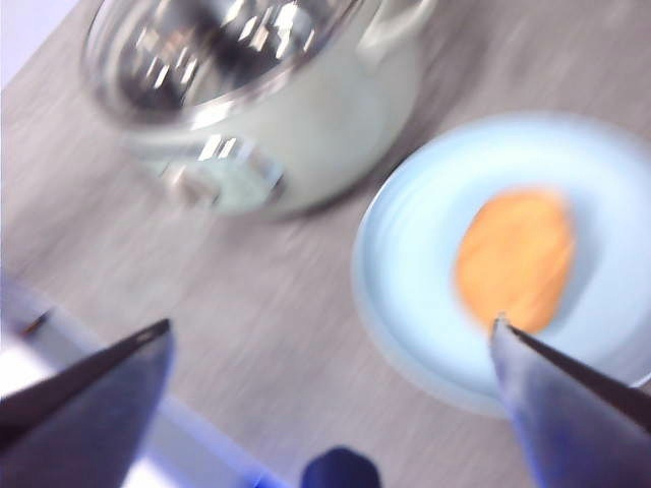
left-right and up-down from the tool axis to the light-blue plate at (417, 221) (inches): right 2.5, then down 1.4
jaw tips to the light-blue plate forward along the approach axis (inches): 8.2
